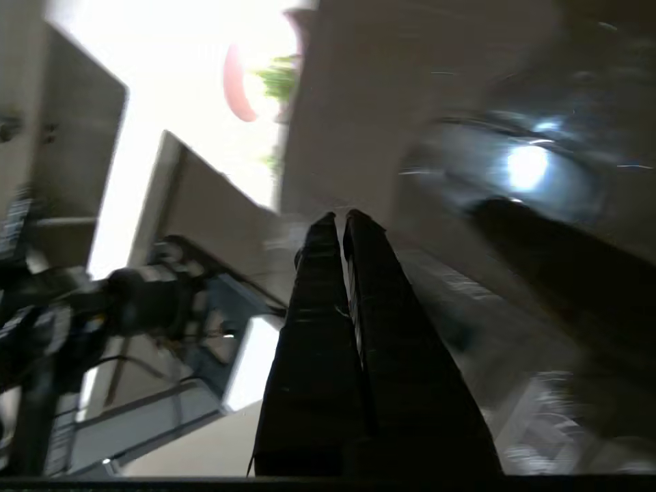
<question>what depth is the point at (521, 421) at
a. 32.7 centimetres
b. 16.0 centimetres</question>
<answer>b</answer>
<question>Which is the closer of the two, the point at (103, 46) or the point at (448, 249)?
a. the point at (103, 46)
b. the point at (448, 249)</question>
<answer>b</answer>
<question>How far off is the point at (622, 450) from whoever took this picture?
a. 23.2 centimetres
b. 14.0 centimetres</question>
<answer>b</answer>
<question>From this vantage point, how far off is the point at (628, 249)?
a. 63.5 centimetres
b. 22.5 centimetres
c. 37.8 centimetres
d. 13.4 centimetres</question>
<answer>d</answer>
